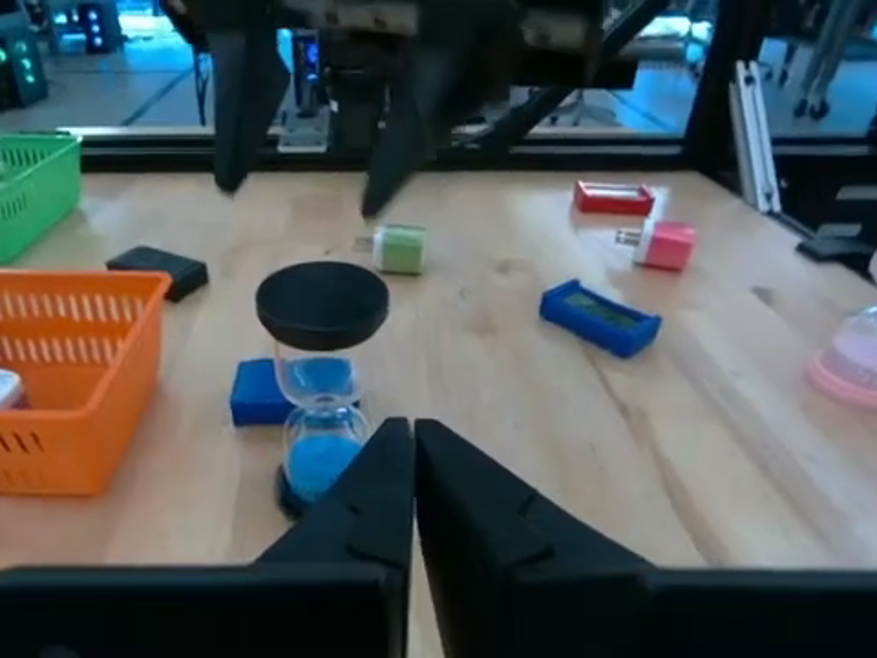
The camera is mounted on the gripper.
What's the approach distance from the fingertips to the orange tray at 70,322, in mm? Approximately 196 millimetres.
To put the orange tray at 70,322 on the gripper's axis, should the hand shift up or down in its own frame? Down.
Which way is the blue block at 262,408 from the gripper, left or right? Left.
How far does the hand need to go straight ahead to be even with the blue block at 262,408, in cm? Approximately 15.8 centimetres.
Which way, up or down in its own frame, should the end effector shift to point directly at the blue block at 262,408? Down.
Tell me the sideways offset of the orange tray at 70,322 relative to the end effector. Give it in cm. Left: 16.0 centimetres.
